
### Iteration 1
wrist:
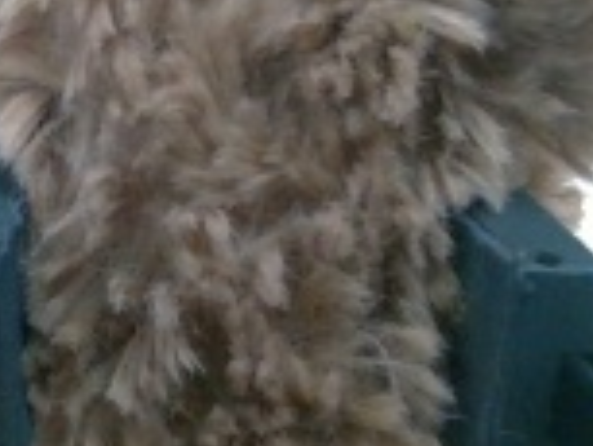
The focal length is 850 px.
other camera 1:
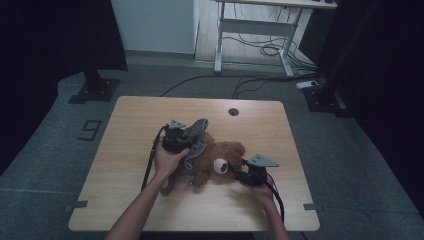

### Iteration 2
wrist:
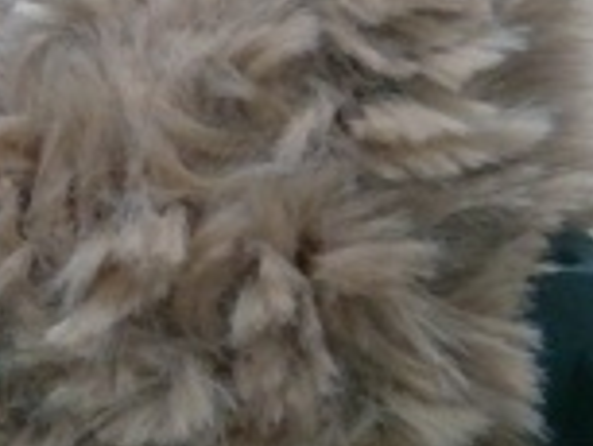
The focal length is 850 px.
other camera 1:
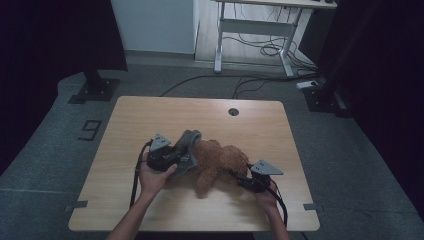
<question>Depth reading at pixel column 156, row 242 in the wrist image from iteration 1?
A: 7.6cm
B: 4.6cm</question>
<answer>A: 7.6cm</answer>
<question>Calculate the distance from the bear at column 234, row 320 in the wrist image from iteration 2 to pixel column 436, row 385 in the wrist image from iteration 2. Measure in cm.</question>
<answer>1.8cm</answer>
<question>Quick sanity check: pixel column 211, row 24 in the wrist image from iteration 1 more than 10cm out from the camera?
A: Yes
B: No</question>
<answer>B: No</answer>
